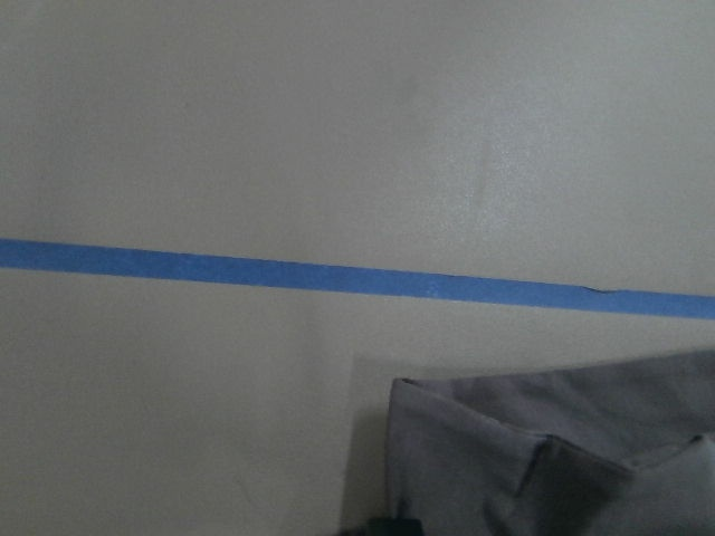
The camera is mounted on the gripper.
Measured from the camera, the closer of the surface at (41,279) and the surface at (212,40) is the surface at (41,279).
Measured from the camera, the closer of the surface at (475,195) and the surface at (430,392) is the surface at (430,392).
